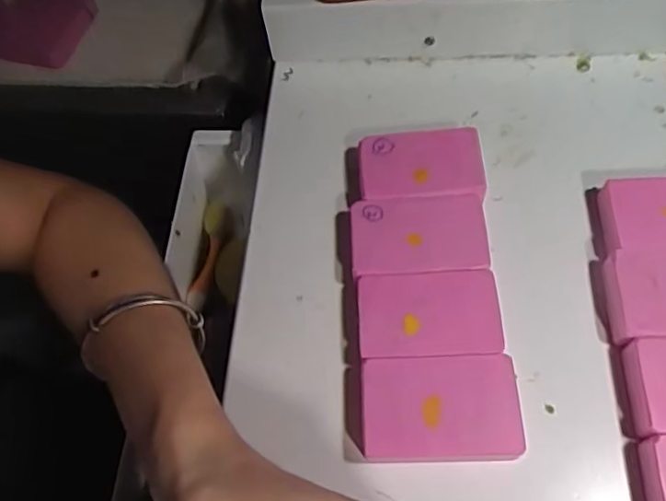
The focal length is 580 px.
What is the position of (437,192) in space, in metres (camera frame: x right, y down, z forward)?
(0.057, -0.031, 0.317)

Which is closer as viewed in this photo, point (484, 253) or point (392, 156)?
point (484, 253)

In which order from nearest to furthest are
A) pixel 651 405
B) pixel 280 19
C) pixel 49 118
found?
pixel 651 405 → pixel 280 19 → pixel 49 118

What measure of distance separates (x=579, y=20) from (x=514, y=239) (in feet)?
0.478

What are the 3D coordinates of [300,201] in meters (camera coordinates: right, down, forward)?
(-0.019, -0.029, 0.347)

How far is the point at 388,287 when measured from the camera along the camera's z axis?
29.4 cm

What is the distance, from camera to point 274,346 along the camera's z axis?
11.84 inches

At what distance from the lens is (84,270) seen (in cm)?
29.2

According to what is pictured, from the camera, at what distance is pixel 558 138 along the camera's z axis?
1.141 feet

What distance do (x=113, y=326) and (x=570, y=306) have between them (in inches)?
8.84

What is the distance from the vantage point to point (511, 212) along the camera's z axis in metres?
0.330

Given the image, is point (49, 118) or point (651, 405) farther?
point (49, 118)

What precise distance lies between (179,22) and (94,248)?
0.378m

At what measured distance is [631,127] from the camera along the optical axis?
34.5cm

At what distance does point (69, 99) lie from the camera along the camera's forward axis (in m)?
0.501

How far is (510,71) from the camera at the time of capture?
37.5 centimetres

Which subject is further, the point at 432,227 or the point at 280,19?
the point at 280,19

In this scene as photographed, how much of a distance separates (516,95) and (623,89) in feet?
0.213

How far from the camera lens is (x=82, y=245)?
0.298 m

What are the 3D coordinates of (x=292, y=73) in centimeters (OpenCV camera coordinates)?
(-2.7, -11.8, 39.1)

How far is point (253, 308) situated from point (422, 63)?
199mm

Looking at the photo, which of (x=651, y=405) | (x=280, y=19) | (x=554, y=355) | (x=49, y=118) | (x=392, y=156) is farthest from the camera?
(x=49, y=118)
